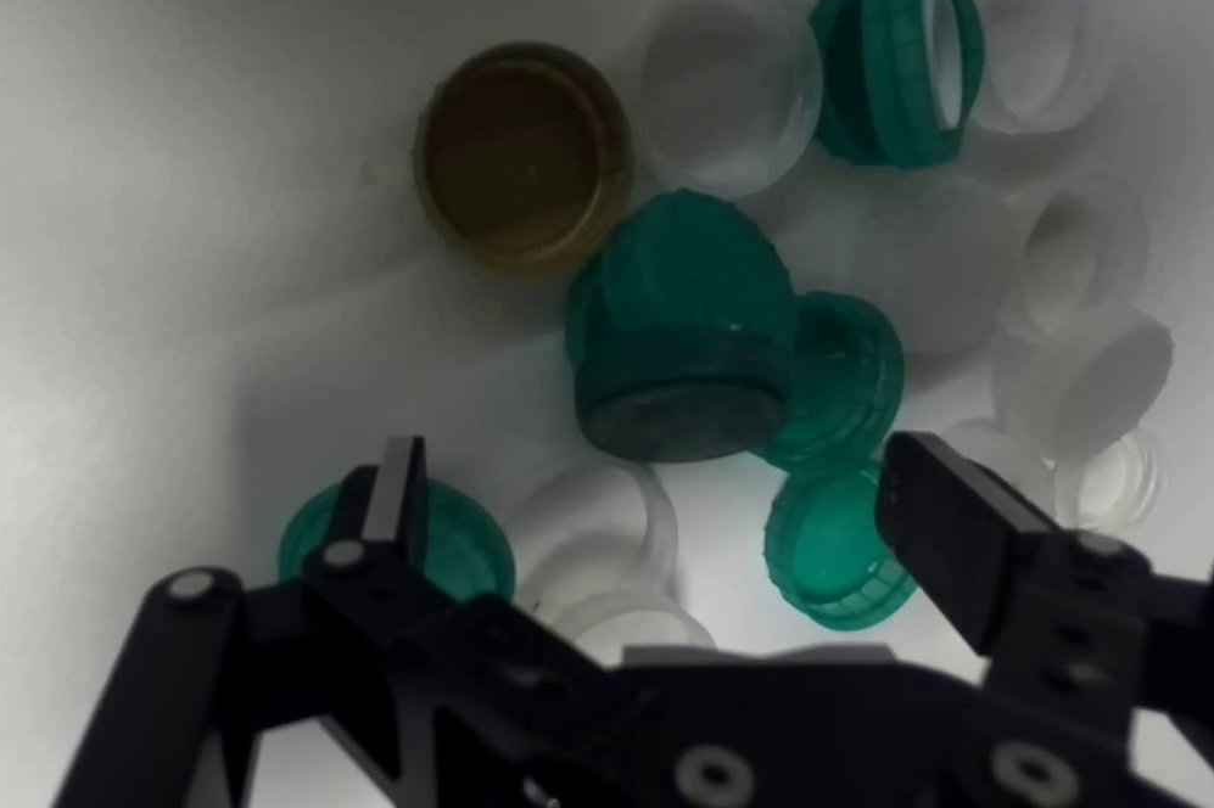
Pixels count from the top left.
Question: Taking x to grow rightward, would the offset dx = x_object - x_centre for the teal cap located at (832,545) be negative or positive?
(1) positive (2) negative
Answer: 1

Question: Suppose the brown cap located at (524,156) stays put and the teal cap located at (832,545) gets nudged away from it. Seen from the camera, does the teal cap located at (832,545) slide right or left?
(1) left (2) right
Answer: 2

